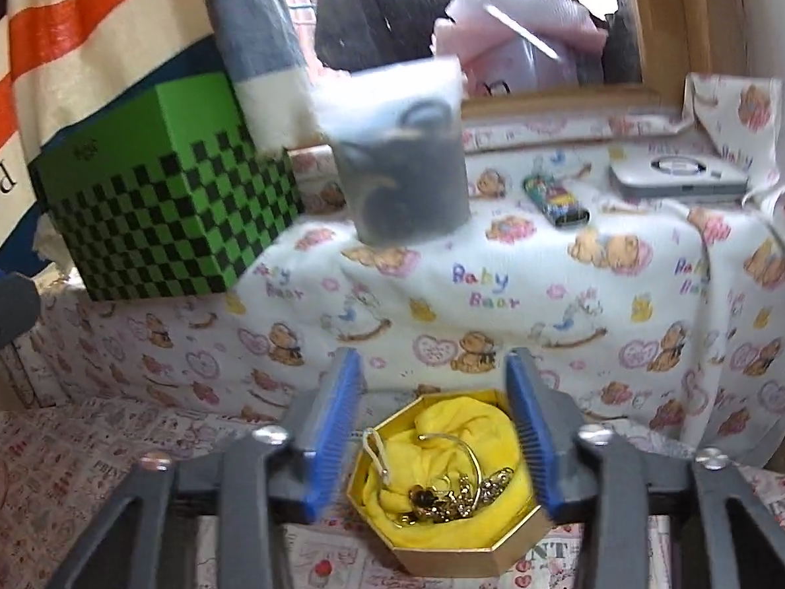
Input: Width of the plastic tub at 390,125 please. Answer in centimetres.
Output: about 7.4 cm
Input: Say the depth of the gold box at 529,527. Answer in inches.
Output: about 6.5 in
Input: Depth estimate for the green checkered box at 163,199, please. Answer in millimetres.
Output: about 201 mm
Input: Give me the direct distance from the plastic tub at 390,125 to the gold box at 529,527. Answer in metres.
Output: about 0.223 m
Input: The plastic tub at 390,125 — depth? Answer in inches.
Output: about 8.2 in
